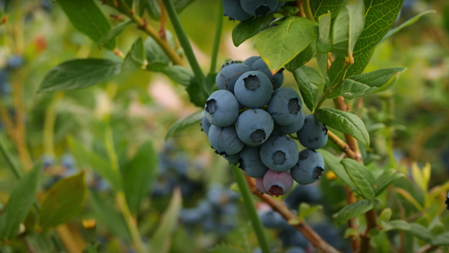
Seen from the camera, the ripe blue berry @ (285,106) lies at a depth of 20.9 cm.
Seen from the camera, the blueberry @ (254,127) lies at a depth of 20.6 cm.
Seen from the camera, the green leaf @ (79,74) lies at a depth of 28.4 cm.
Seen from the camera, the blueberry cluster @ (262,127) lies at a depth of 20.8 cm.
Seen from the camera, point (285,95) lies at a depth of 21.0 cm.
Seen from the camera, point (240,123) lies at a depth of 20.9 cm.
